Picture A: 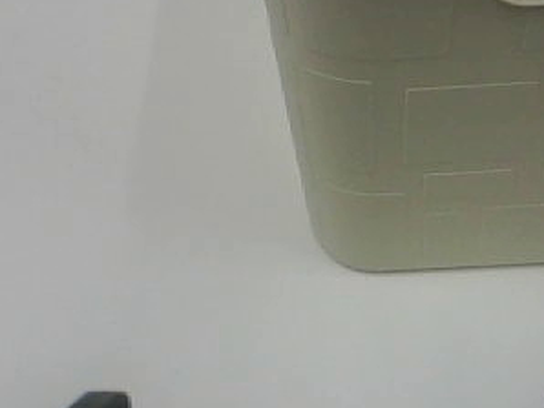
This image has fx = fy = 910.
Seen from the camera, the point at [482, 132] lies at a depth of 0.330 metres.
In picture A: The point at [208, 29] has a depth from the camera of 0.536 metres.
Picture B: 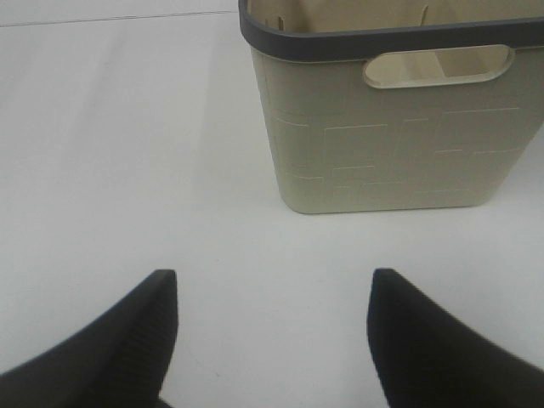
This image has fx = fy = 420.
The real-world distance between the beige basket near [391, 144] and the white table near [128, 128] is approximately 0.324 metres.
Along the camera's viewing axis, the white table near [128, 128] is 0.513 metres out.
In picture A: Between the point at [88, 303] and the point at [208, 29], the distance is 0.191 metres.
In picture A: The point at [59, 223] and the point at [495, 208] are 0.212 metres apart.
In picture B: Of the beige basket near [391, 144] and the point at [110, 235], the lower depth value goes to the beige basket near [391, 144].
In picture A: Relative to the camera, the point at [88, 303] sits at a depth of 0.422 metres.
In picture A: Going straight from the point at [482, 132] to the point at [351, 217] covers 0.074 metres.
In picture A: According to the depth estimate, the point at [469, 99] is 0.316 metres from the camera.
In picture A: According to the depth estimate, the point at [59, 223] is 0.454 metres from the camera.
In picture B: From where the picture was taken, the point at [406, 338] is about 0.094 metres away.
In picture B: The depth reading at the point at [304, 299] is 0.364 metres.
